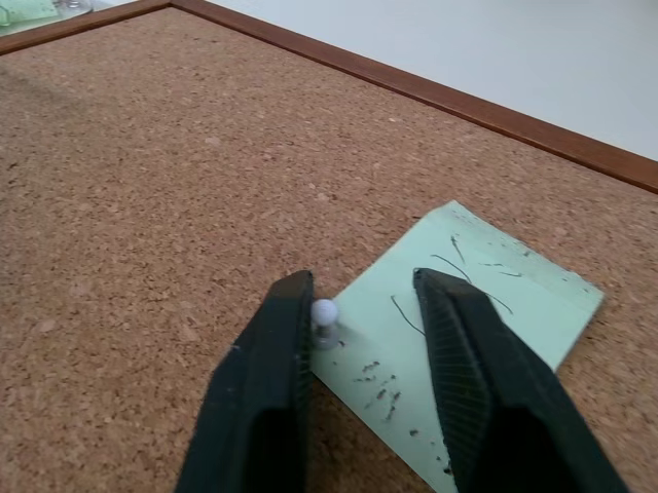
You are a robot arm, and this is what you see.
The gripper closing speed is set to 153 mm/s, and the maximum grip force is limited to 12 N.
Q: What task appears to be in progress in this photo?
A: The gripper appears to be handling a pushpin at the corner of a note on a board.
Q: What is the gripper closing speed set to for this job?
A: The gripper closing speed is set to 153 mm/s.
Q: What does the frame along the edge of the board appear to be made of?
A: Brown wood
Q: What distance separates the spot located at (x=514, y=279) from the camera, in centimetres?
A: 11.0
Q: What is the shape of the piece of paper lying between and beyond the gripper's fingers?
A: The piece of paper is roughly square.
